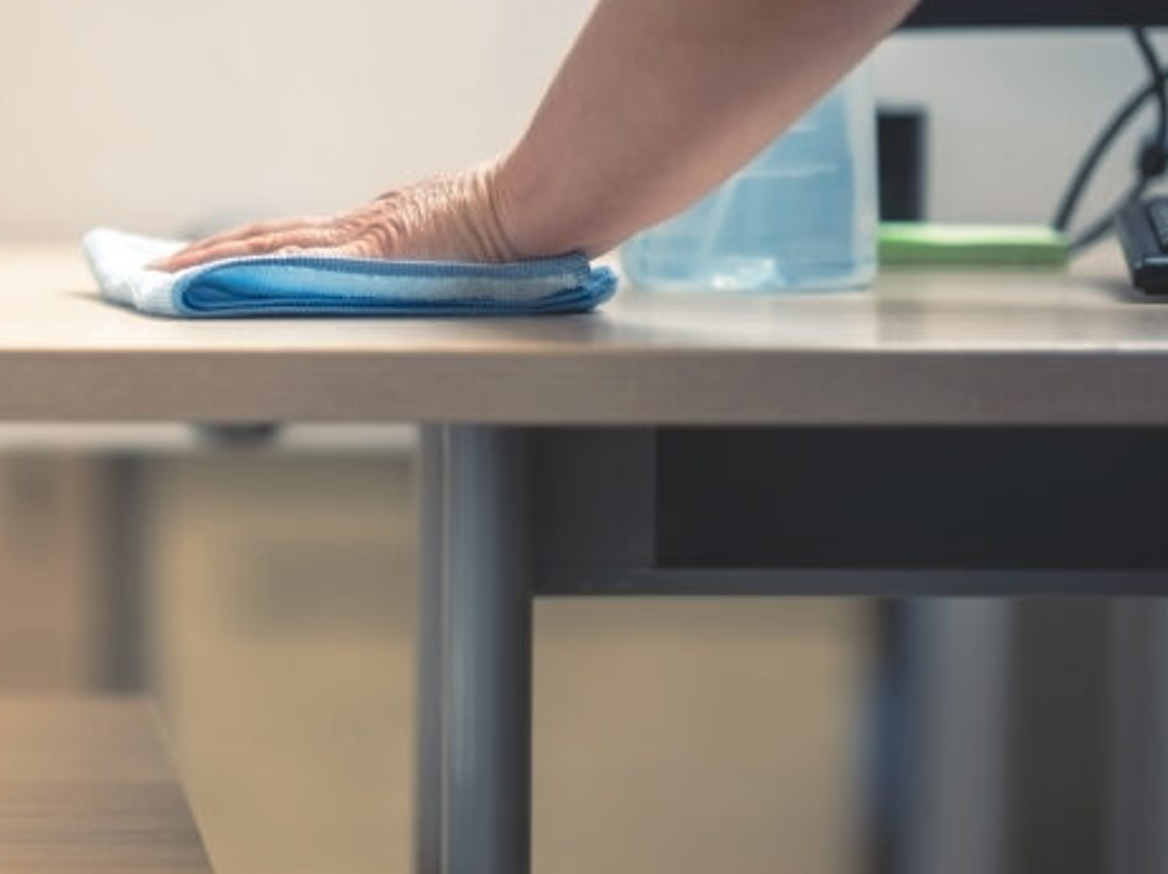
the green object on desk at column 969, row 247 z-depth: 6.7 ft
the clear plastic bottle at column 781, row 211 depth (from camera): 6.4 ft
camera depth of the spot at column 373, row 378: 5.3 ft
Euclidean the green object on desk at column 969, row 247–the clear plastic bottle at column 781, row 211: 0.5 ft
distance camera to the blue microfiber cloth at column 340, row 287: 5.7 ft
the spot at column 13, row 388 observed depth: 5.4 ft
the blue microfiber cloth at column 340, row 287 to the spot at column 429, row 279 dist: 0.1 ft
